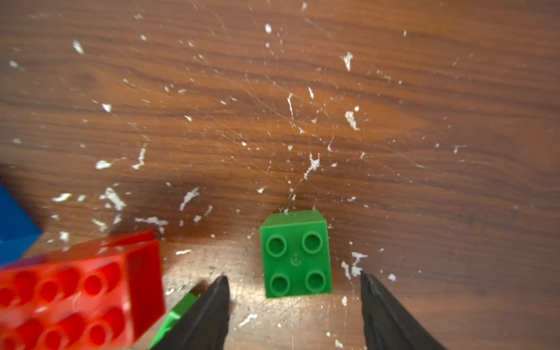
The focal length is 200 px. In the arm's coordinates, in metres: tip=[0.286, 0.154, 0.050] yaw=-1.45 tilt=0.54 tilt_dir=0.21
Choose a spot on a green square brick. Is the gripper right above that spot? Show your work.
Green square brick: at (297, 255)
Spot straight below the gripper: (290, 288)
Error right in the picture ≈ 0.004 m
Error up in the picture ≈ 0.018 m
Picture right, in the arm's axes = (cos(yaw), sin(yaw)) = (cos(-1.45), sin(-1.45)) = (0.121, -0.993)
Picture up, in the arm's axes = (-sin(yaw), cos(yaw)) = (0.993, 0.121)
Move = error right × picture right + error up × picture up = 0.004 × (0.121, -0.993) + 0.018 × (0.993, 0.121) = (0.018, -0.002) m
Target = tip + move = (0.286, 0.154) + (0.018, -0.002) = (0.304, 0.152) m
Distance to move = √(0.018² + (-0.002)²) = 0.018 m
Lined up (within 0.02 m)? 0.018 < 0.02, so yes
